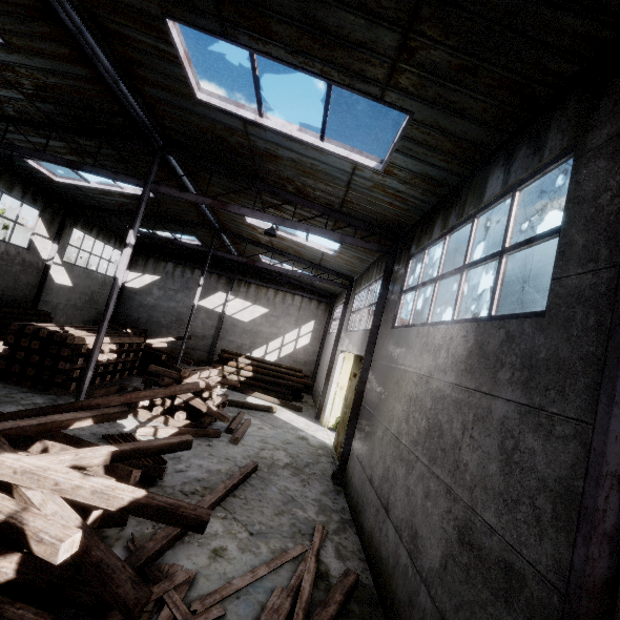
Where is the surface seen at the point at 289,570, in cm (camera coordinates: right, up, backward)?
(-35, -454, -590)

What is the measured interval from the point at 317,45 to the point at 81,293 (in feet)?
72.1

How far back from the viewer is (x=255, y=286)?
26.2m

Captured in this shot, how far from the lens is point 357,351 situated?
12722mm

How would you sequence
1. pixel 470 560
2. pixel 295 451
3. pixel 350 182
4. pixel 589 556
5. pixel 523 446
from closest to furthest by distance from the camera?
1. pixel 589 556
2. pixel 523 446
3. pixel 470 560
4. pixel 350 182
5. pixel 295 451

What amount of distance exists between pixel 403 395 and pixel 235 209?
24.1 ft

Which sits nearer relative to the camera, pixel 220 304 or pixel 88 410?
pixel 88 410

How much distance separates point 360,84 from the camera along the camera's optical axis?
214 inches

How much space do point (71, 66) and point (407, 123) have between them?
305 inches

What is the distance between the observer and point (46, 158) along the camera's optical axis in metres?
10.3

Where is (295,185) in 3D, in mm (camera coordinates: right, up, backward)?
(-412, 3692, -9943)

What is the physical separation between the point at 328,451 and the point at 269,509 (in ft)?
18.5

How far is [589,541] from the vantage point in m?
2.27

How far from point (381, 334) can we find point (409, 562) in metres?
5.78

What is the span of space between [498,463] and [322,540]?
480 centimetres

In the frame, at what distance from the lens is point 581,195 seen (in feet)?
11.4

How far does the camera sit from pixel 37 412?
6.77m

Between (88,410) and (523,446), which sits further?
(88,410)

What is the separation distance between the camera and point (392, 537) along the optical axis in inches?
229

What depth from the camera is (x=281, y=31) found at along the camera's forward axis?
16.5 ft

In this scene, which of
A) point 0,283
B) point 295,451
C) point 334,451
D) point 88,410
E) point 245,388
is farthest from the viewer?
point 245,388

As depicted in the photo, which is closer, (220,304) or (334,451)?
(334,451)

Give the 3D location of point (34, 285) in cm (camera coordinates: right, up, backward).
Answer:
(-1415, 127, -1745)
